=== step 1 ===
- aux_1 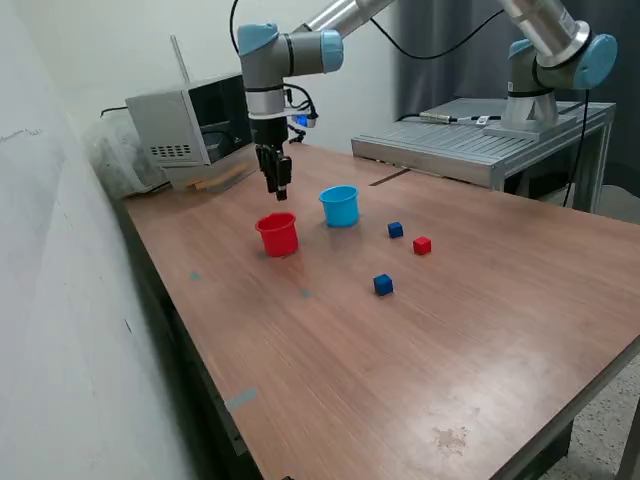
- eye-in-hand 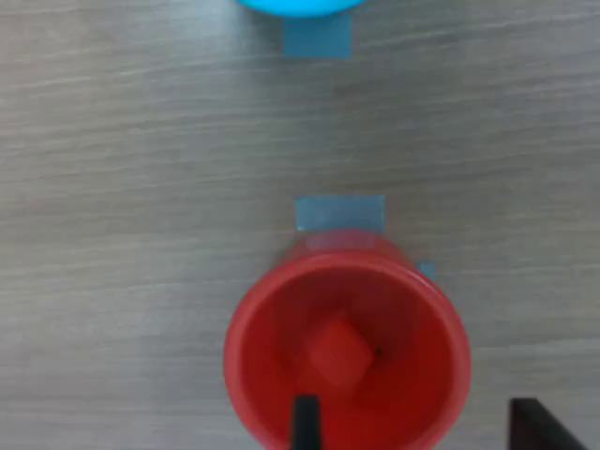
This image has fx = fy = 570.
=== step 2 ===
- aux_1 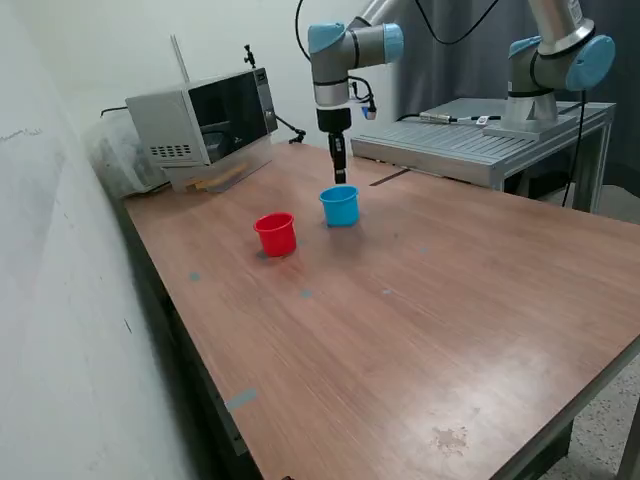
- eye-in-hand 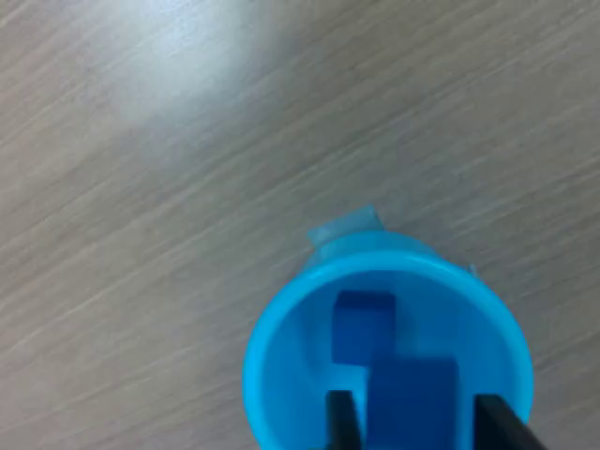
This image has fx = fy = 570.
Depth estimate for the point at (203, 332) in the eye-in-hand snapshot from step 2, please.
281 mm.
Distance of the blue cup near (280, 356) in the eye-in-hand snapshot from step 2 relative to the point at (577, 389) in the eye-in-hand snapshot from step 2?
144 mm.
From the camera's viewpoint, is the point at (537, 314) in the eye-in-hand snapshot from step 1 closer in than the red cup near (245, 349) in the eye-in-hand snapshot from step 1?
Nope.
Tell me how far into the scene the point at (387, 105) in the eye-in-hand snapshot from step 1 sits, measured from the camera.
269 mm.
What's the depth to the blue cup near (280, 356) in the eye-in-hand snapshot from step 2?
235 mm.
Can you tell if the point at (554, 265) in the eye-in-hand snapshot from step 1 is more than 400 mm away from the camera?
Nope.
